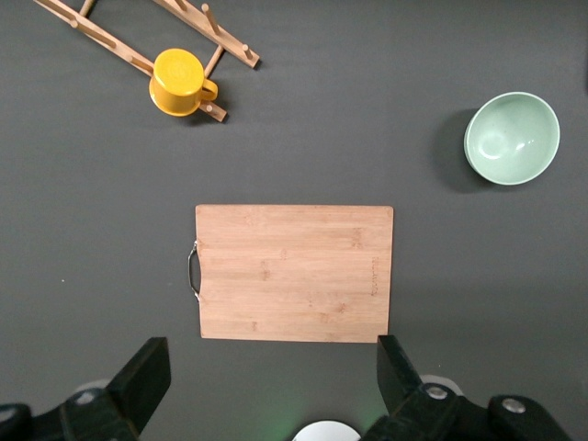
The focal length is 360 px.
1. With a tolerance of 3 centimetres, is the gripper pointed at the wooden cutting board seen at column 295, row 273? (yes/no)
No.
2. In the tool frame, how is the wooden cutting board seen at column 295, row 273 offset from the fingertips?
Right by 0.7 centimetres, then down by 6.1 centimetres, then forward by 44.4 centimetres.
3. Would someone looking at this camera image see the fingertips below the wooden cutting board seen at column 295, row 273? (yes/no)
Yes.
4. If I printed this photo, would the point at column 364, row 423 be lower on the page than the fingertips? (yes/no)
Yes.
